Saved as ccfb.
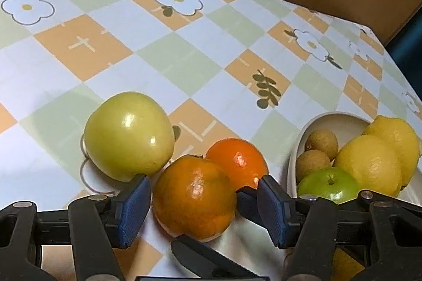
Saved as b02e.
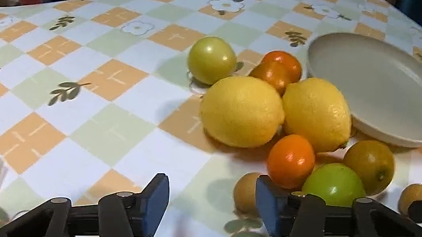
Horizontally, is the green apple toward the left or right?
Right.
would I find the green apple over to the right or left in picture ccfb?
Left.
